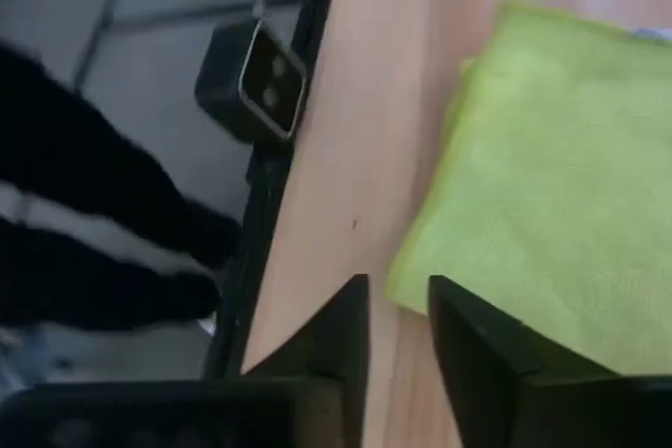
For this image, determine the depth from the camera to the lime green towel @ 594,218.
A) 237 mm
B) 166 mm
B) 166 mm
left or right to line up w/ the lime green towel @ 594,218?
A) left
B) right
B) right
